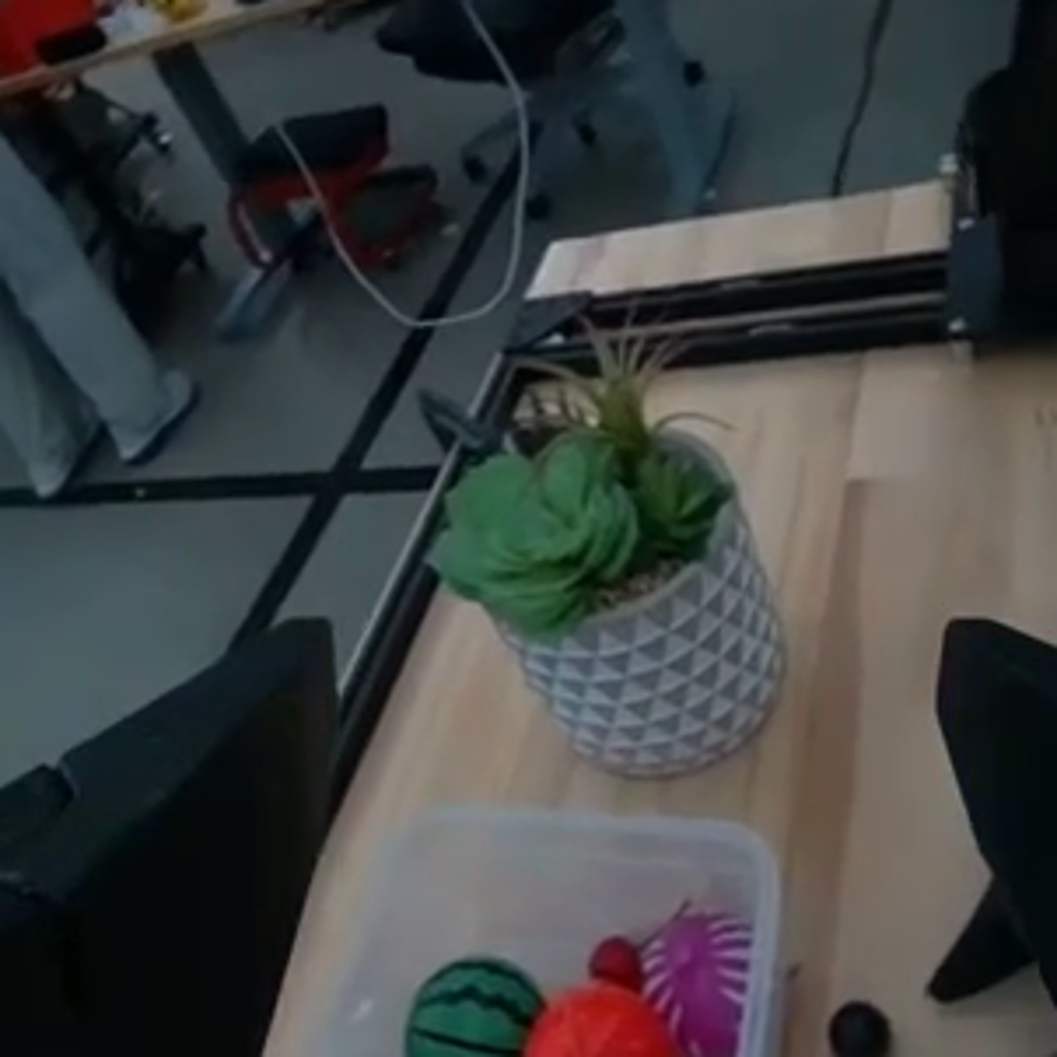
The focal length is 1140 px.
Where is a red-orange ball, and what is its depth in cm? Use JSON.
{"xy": [600, 1048], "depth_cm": 41.5}
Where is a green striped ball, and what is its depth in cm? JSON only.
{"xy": [477, 1006], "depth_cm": 45.0}
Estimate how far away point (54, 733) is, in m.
2.181
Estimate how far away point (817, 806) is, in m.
0.529
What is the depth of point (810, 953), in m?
0.483
